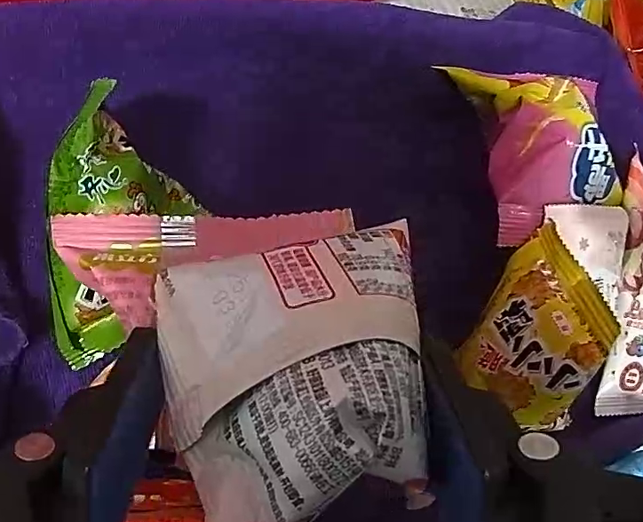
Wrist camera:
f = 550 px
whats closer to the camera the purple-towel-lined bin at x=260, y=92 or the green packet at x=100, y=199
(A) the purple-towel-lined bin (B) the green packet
(B)
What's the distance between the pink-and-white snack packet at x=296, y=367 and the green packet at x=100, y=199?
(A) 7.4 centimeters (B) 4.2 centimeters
(A)
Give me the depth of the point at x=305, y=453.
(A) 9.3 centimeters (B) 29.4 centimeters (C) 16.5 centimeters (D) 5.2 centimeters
(A)
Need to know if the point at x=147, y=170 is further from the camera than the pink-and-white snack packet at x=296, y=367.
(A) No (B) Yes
(B)
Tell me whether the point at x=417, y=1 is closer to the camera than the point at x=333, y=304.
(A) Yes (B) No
(B)
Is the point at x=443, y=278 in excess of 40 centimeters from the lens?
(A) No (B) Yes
(A)
